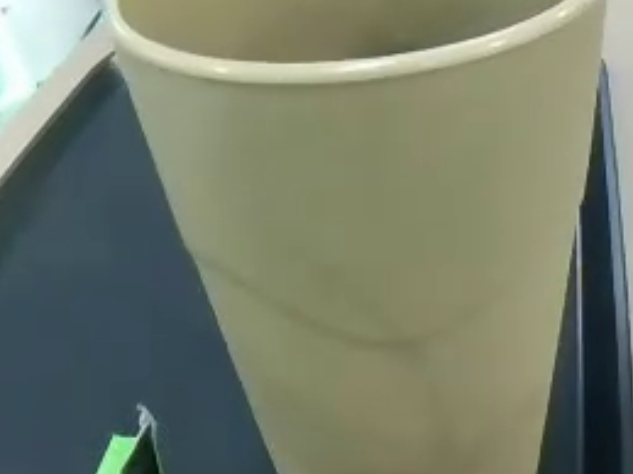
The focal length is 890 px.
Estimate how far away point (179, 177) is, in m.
0.141
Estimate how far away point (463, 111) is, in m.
0.118
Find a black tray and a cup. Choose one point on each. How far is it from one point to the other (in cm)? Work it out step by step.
Black tray: pixel (67, 313), depth ~ 31.5 cm
Cup: pixel (360, 64), depth ~ 11.1 cm
Gap across the image ~ 13.0 cm
Depth gap = 31.5 - 11.1 = 20.4 cm
Distance = sqrt(gap across the image**2 + depth gap**2) = sqrt(13.0**2 + 20.4**2) = 24.2 cm
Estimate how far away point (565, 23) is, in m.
0.121
